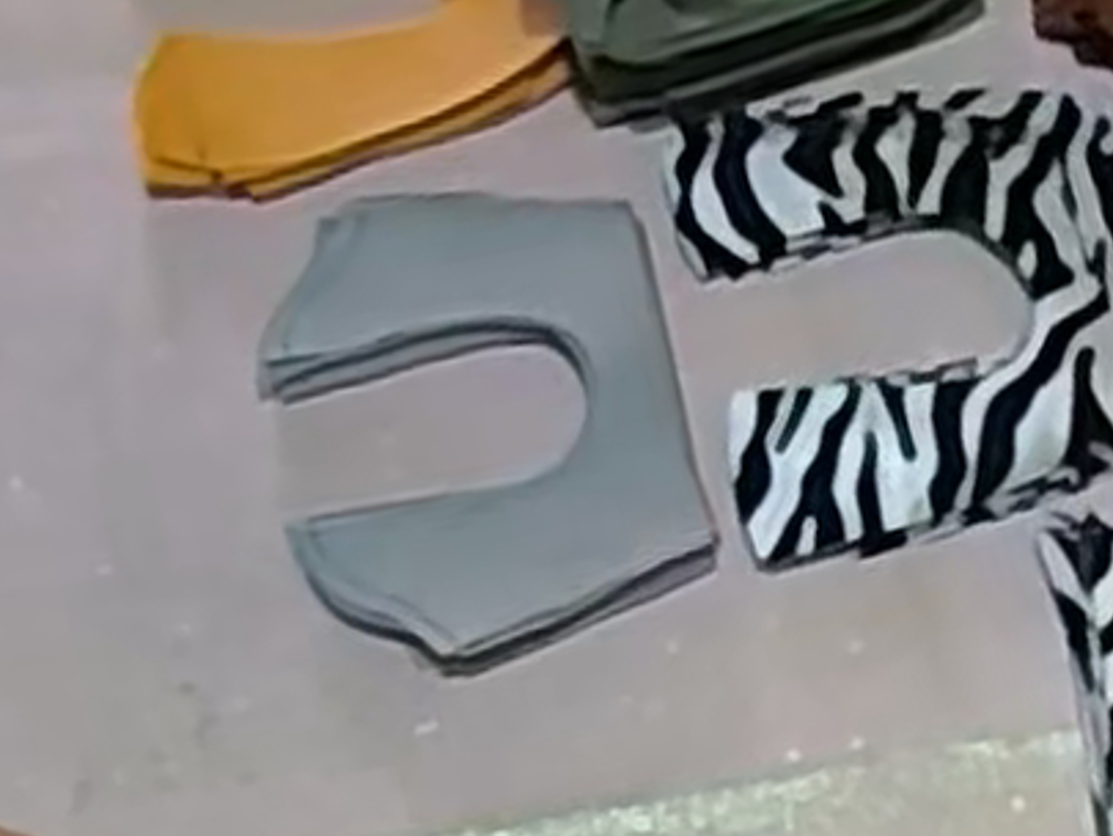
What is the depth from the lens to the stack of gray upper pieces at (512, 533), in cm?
64.0
